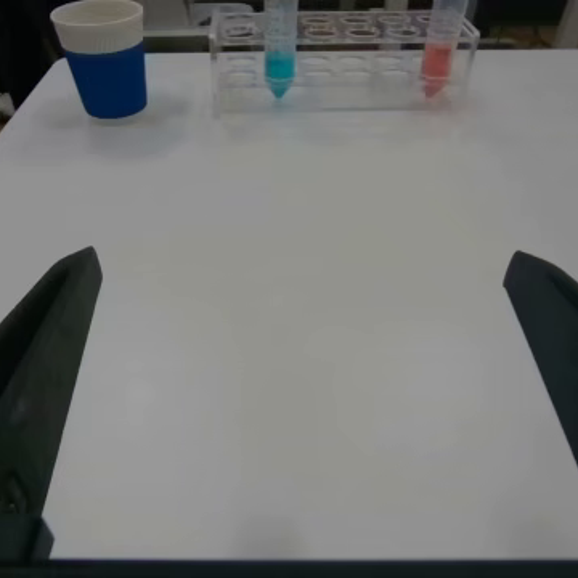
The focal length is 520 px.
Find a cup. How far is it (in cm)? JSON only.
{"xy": [119, 77], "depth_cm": 44.8}
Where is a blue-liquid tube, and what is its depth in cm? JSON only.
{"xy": [280, 23], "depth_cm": 44.4}
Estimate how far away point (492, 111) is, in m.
0.50
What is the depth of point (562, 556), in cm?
21.0
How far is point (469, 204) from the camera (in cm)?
38.6
